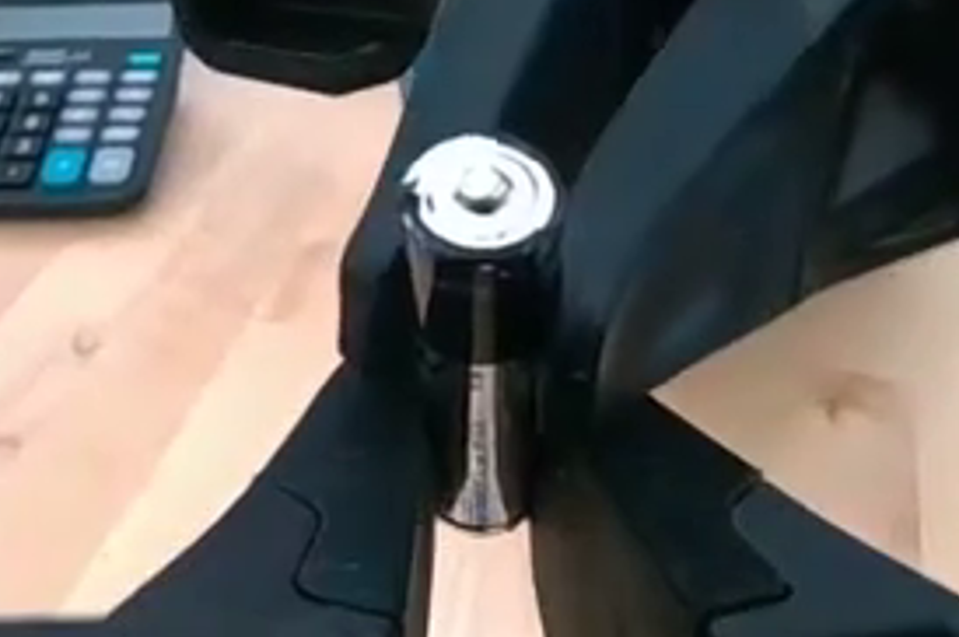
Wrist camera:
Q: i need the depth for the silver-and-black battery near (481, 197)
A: Along the camera's viewing axis, the silver-and-black battery near (481, 197) is 3.4 in out.
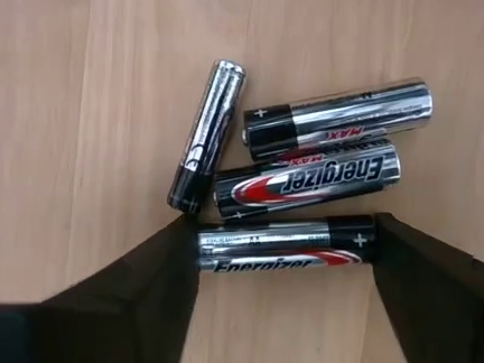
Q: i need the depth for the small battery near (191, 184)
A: Along the camera's viewing axis, the small battery near (191, 184) is 3.7 in out.
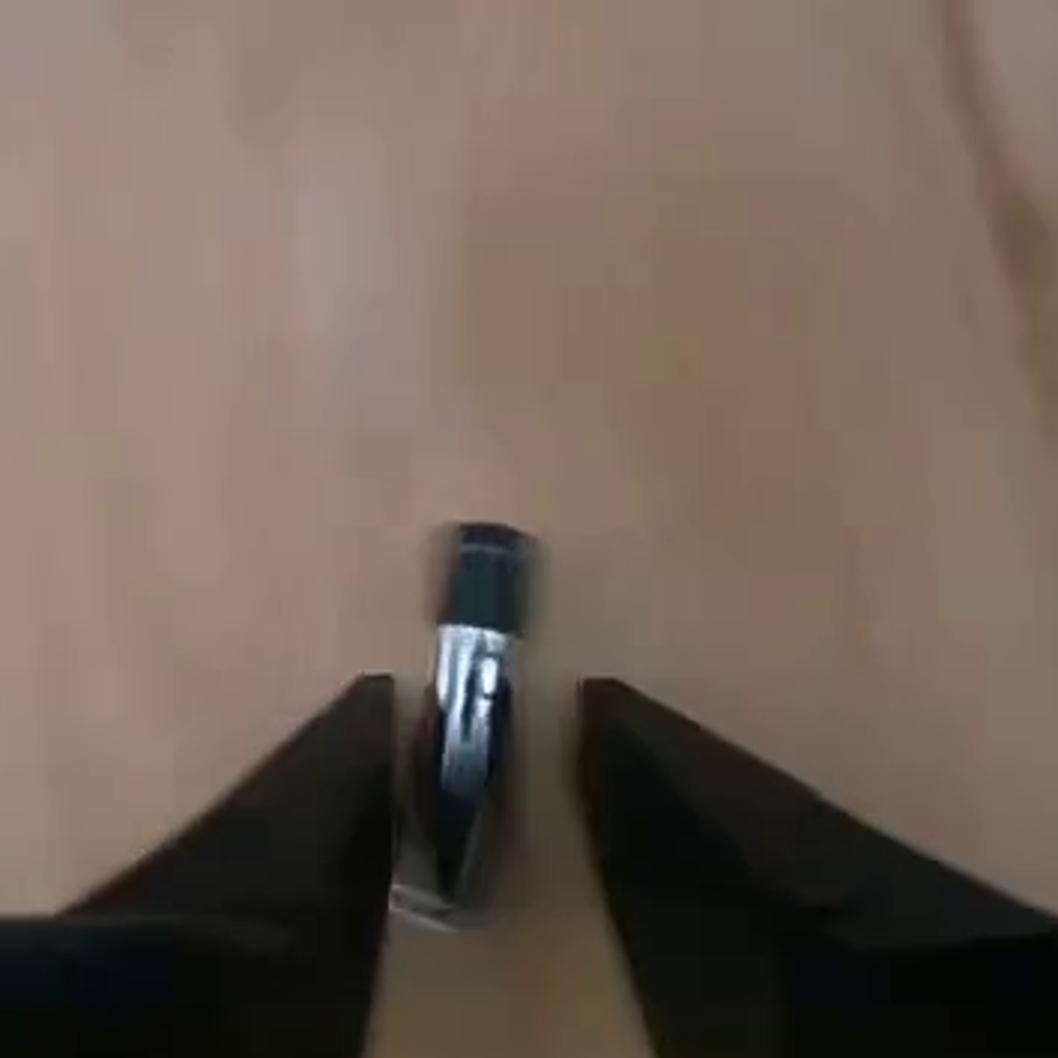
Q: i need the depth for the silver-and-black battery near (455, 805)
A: Along the camera's viewing axis, the silver-and-black battery near (455, 805) is 4.0 in out.
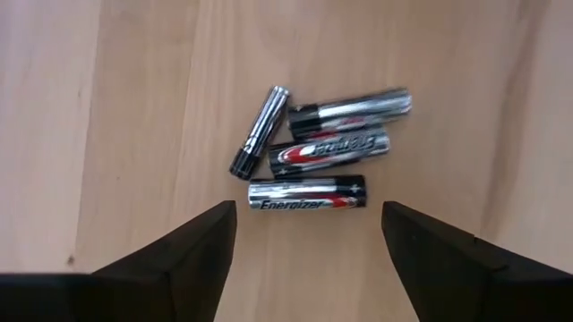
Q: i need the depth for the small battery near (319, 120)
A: Along the camera's viewing axis, the small battery near (319, 120) is 4.8 in out.
